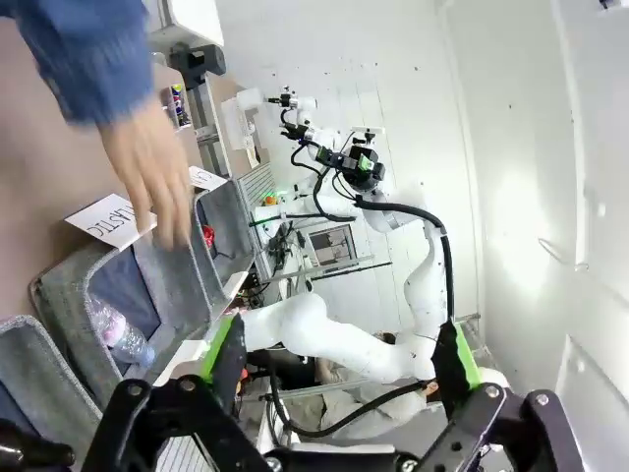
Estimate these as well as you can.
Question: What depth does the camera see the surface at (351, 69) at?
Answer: 3.18 metres

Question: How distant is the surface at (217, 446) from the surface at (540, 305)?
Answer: 3.04 metres

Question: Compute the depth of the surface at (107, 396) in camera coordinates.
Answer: 0.35 metres

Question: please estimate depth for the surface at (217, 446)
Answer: 0.07 metres

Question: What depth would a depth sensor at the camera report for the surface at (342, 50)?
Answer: 3.13 metres

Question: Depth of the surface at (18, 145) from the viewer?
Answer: 0.32 metres

